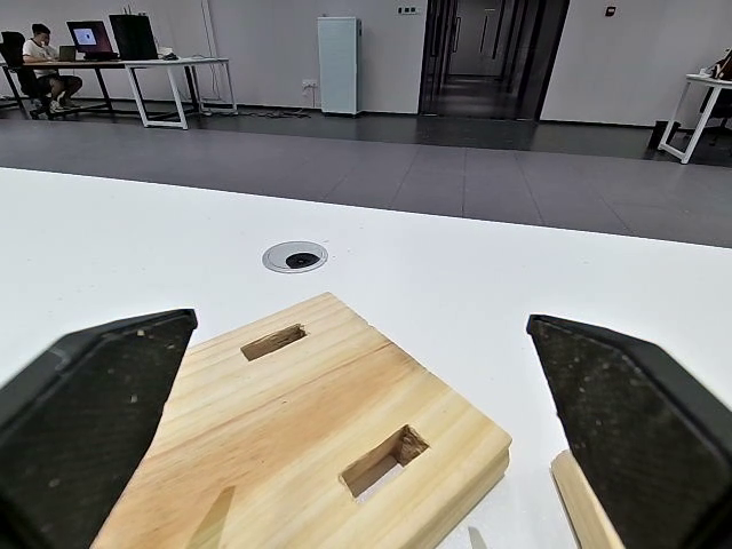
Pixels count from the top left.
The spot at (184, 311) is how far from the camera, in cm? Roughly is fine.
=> Around 10 cm
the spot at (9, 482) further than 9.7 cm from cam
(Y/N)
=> N
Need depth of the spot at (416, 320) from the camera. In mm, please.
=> Around 250 mm
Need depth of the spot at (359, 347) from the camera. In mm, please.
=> Around 186 mm
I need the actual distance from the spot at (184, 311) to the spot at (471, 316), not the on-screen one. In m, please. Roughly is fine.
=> Around 0.21 m
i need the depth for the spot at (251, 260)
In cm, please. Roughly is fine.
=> Around 32 cm
